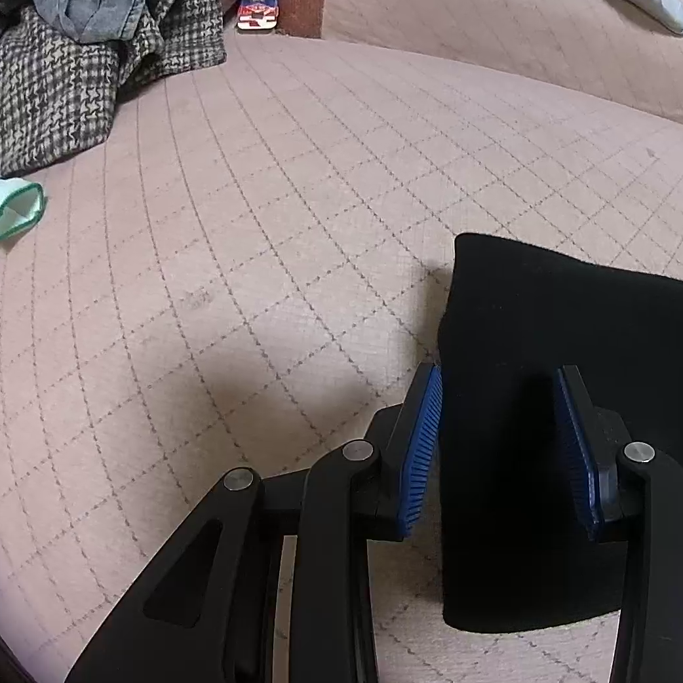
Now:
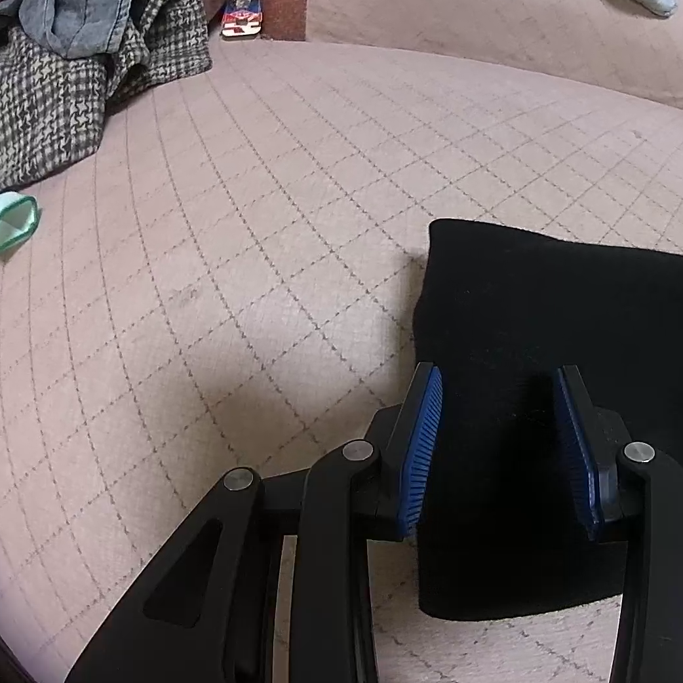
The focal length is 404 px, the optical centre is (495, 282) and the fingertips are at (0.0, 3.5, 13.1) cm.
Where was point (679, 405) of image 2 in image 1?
out of view
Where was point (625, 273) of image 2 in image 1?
[635, 294]
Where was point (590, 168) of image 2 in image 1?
[604, 186]
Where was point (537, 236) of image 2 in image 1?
[551, 253]
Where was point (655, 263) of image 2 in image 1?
[664, 288]
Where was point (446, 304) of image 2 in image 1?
[465, 319]
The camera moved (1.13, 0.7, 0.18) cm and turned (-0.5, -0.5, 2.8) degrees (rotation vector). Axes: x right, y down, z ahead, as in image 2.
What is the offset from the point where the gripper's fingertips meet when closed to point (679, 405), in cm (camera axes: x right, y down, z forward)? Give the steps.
In image 1: out of view, so can't triangulate
Depth by eye ≈ 14.3 cm
Right of the camera ≈ 7.3 cm
Down from the camera ≈ 4.9 cm
Offset = (right, down, depth) - fingertips = (7.3, 4.9, 14.3) - (0.0, 3.5, 13.1) = (7.3, 1.4, 1.2) cm
Between the fingers? no
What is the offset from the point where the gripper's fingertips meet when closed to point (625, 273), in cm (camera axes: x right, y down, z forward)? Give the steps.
In image 1: (635, 294)
Lens distortion: too large to triangulate
Depth by eye ≈ 16.9 cm
Right of the camera ≈ 5.6 cm
Down from the camera ≈ -0.4 cm
Offset = (right, down, depth) - fingertips = (5.6, -0.4, 16.9) - (0.0, 3.5, 13.1) = (5.6, -3.9, 3.8) cm
Between the fingers? no
